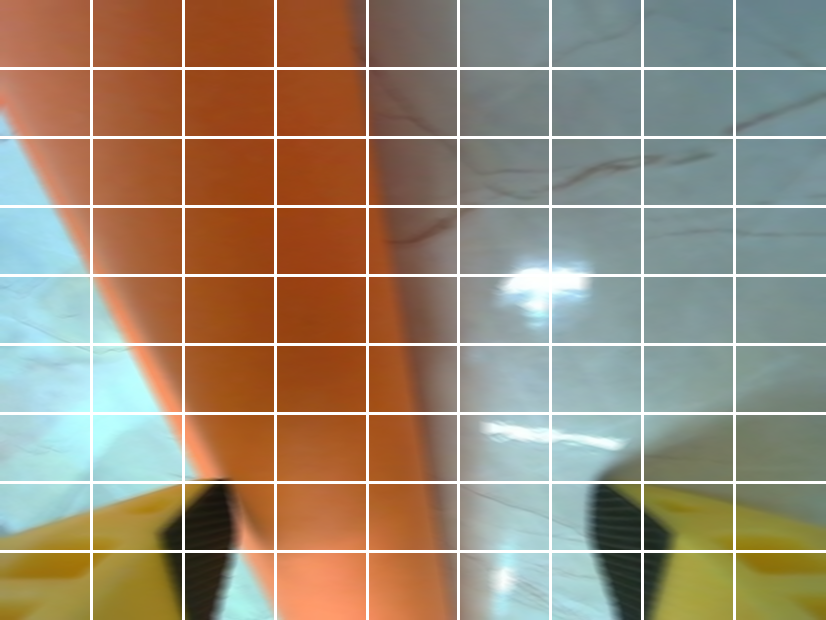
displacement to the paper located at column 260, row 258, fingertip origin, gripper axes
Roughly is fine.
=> 2 cm to the left, 5 cm up, 0 cm back
